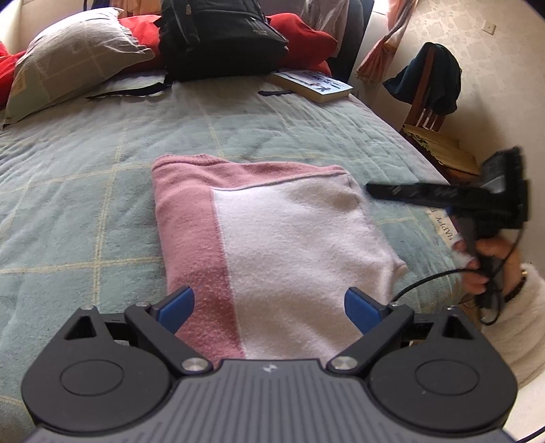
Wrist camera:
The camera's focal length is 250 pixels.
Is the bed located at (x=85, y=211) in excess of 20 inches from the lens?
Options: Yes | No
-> No
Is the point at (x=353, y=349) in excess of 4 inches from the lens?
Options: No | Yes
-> No
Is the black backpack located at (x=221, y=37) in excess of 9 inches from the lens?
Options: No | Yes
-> Yes
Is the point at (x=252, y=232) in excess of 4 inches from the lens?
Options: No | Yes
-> Yes
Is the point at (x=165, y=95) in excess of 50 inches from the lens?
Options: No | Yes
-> No
